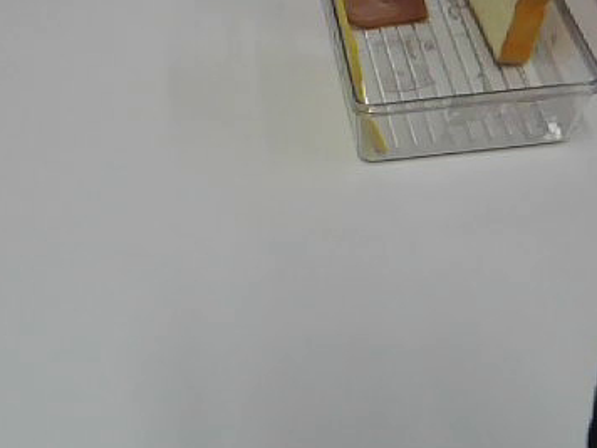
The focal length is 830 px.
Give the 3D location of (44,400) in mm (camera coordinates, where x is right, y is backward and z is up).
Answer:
(-118, -383, -81)

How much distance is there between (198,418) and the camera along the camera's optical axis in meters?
0.377

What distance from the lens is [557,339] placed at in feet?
1.319

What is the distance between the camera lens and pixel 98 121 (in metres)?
0.494

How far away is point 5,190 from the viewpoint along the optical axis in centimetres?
46.1

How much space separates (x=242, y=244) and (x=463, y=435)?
0.480 feet

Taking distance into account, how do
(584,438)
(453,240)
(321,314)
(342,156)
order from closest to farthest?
(584,438) < (321,314) < (453,240) < (342,156)

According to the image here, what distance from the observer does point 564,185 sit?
0.462 m

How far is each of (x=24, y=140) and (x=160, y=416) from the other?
20.1 centimetres

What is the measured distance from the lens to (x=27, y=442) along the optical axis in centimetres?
37.1

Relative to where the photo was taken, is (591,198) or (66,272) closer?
(66,272)

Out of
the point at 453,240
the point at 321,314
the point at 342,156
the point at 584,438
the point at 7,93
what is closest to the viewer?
the point at 584,438

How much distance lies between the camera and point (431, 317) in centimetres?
40.9

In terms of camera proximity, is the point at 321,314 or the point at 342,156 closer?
the point at 321,314

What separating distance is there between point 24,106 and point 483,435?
1.072 feet

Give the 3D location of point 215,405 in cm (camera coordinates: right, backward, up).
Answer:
(-3.8, -38.1, -8.3)

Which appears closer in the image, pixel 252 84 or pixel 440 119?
pixel 440 119

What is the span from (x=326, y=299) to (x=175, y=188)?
0.364 ft

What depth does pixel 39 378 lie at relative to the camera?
0.390 m

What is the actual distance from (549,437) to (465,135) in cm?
17.1

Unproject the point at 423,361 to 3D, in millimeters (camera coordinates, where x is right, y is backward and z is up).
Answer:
(58, -395, -64)

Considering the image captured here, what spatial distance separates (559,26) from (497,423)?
238mm

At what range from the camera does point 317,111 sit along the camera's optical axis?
49.9 centimetres
